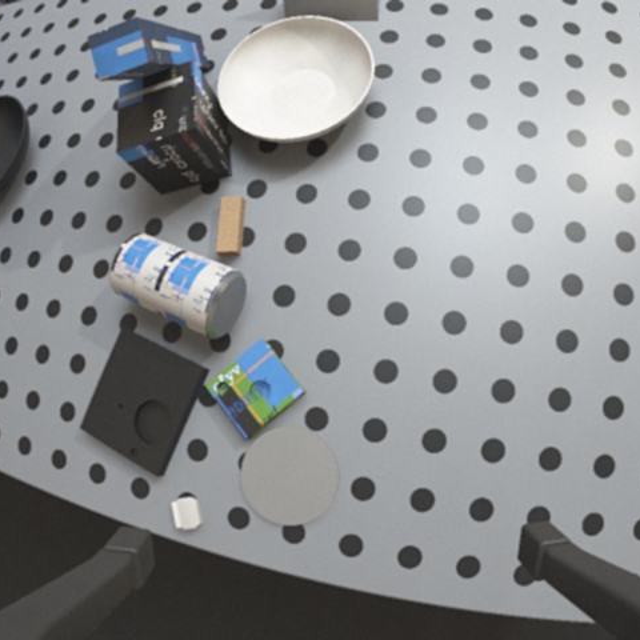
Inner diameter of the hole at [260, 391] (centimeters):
2.1 cm
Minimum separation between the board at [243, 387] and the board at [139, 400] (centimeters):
0.8 cm
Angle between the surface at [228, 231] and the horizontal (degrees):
0 degrees
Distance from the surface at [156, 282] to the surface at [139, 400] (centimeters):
12.1 cm
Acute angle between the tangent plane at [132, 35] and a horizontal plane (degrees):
37 degrees
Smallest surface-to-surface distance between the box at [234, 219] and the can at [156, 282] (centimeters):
1.6 cm
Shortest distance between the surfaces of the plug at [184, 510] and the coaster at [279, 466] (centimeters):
4.8 cm
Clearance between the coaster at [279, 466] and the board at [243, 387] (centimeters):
0.4 cm
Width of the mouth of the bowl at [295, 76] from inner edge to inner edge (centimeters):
16.2 cm
